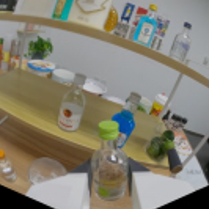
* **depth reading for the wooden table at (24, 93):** 27.5 cm
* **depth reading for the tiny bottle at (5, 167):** 19.6 cm
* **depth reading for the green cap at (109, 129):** 9.8 cm
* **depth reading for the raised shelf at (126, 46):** 13.9 cm
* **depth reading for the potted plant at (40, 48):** 122.7 cm
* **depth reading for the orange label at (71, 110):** 20.6 cm
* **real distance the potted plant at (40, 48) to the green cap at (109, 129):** 144.4 cm
